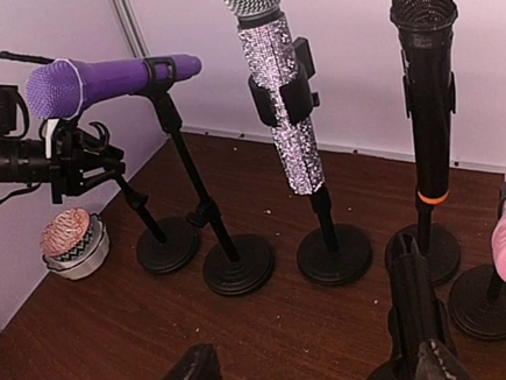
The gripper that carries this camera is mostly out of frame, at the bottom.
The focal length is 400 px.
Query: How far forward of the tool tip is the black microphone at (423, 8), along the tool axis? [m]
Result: ~0.202 m
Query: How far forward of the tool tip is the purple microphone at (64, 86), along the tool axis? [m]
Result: ~0.188 m
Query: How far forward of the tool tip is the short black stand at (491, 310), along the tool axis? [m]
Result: ~0.253 m
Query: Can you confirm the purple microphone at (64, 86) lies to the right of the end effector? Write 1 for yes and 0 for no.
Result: 0
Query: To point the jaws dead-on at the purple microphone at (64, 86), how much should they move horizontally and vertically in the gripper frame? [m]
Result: left 0.184 m; up 0.030 m
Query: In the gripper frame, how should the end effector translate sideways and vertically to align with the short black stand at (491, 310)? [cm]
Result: right 22.4 cm; down 26.7 cm
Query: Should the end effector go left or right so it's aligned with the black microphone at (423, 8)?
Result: right
